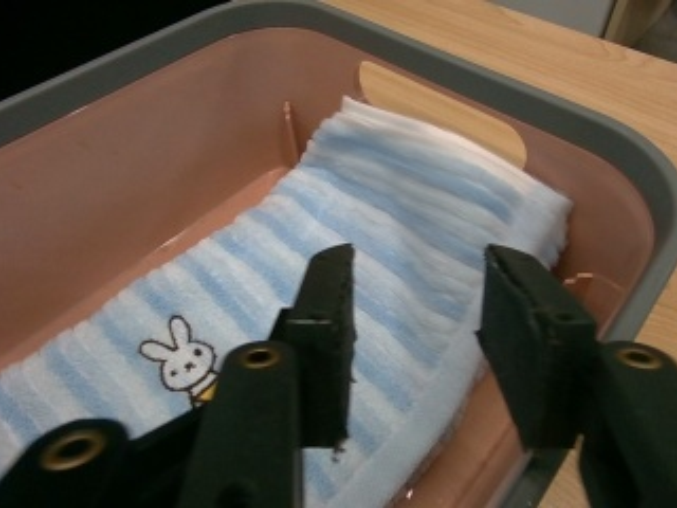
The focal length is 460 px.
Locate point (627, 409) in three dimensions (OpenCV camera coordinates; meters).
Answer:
(0.036, 0.020, 0.055)

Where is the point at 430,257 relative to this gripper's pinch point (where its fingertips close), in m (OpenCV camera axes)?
(0.014, -0.005, 0.051)

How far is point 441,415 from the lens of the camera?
0.140m

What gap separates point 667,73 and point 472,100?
0.228 metres

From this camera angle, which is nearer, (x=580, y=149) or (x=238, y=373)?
(x=238, y=373)

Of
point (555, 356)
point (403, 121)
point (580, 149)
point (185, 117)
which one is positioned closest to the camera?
point (555, 356)

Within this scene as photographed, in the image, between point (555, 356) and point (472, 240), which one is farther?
point (472, 240)

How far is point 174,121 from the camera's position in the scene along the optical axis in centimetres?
20.4

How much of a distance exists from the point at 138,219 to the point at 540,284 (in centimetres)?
18.6

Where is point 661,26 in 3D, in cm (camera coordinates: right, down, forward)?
(104.0, -73.5, 138.3)

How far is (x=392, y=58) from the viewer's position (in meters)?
0.176

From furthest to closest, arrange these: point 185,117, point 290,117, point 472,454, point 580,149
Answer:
1. point 290,117
2. point 185,117
3. point 472,454
4. point 580,149

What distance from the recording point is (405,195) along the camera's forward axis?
6.92 inches

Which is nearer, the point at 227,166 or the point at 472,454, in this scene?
the point at 472,454

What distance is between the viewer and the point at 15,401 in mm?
163

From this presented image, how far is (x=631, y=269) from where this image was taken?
12.3 cm

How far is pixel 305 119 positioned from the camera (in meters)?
0.230

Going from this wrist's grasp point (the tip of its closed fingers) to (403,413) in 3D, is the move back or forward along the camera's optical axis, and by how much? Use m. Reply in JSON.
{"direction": "forward", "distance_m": 0.035}

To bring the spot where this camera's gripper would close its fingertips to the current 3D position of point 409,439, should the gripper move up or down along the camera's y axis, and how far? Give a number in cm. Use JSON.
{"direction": "down", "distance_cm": 5.1}

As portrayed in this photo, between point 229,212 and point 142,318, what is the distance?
7.9 cm

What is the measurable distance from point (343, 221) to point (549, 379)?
134 millimetres

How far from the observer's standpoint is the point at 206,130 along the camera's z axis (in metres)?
0.217

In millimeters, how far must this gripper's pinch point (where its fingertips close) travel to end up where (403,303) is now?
54

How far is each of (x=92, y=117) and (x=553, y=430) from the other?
185mm

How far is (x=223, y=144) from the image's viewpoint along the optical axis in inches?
8.98

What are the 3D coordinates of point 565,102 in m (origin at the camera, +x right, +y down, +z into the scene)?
(0.071, -0.047, 0.136)

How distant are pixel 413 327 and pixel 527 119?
3.11 inches
